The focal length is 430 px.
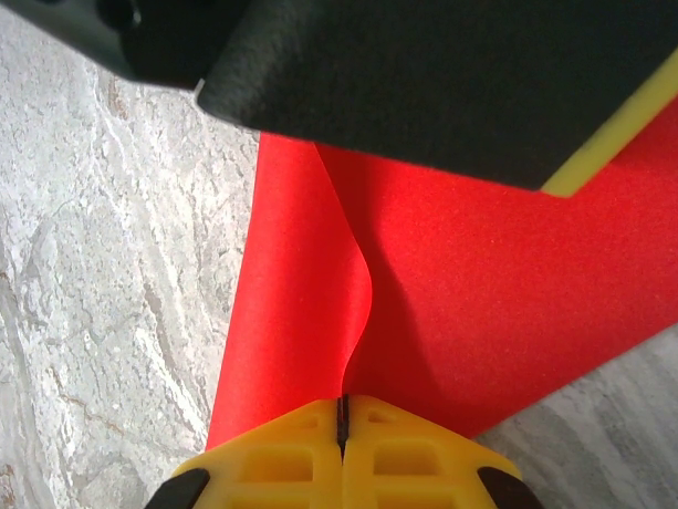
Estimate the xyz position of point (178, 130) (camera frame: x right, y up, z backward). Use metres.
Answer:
(-0.050, 0.039, -0.133)

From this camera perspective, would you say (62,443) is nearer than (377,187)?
No

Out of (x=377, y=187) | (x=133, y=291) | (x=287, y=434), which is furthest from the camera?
(x=133, y=291)

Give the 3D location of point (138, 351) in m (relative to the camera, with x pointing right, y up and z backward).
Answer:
(-0.064, -0.031, -0.137)

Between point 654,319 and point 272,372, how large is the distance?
0.251 ft

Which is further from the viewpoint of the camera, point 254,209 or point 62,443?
point 62,443

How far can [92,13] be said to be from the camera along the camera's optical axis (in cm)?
3.4

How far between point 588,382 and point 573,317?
0.040ft

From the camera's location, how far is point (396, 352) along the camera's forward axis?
0.09 meters

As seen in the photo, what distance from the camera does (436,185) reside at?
89 millimetres

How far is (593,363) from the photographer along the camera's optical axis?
7.6 centimetres

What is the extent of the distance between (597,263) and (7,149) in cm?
22.4

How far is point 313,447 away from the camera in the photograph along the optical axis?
6.9cm

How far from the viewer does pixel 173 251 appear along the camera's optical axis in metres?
0.13

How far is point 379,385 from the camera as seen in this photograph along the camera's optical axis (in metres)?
0.09

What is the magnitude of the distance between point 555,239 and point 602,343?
0.02 m

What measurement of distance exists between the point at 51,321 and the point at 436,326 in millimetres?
149

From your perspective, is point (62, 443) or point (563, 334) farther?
point (62, 443)

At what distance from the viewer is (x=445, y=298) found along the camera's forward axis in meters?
0.09

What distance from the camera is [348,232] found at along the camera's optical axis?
0.10 m

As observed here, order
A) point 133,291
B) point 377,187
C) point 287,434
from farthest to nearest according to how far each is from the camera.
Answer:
point 133,291 → point 377,187 → point 287,434

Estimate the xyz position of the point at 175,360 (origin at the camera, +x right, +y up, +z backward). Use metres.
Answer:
(-0.049, -0.032, -0.129)

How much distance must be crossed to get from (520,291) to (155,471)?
0.12 metres
